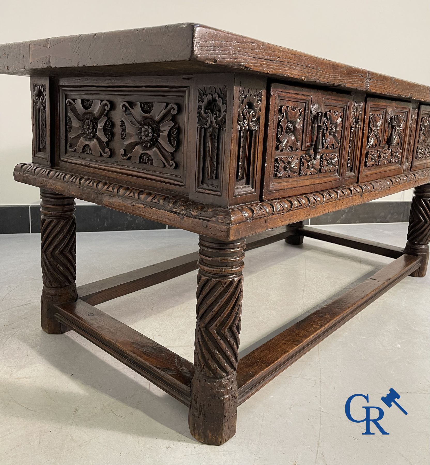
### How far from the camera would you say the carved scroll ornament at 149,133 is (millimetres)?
About 1503 millimetres.

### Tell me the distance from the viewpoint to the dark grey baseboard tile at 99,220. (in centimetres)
About 299.8 centimetres.

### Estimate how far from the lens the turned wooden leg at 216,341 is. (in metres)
About 1.450 metres.

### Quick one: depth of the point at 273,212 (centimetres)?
About 144.9 centimetres.

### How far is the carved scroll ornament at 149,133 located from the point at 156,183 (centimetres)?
About 10.2 centimetres.

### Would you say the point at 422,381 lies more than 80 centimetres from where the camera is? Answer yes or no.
Yes.

